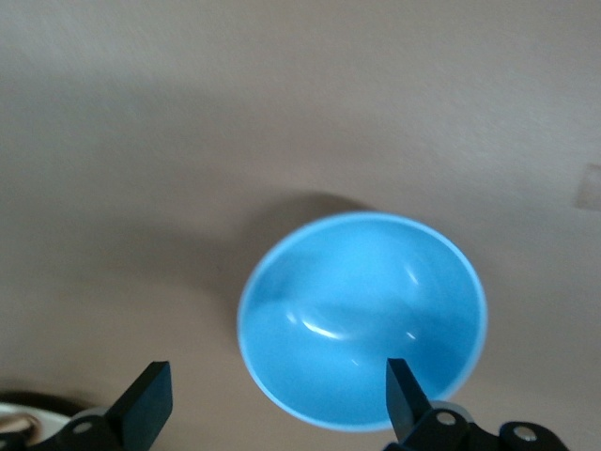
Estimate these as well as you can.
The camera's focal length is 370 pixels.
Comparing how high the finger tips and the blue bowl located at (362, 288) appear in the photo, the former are lower.
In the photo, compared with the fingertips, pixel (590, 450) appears lower.
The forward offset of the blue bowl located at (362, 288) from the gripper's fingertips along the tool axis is 8.3 cm.
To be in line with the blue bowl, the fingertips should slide 5.0 cm right.
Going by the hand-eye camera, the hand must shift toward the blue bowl up.
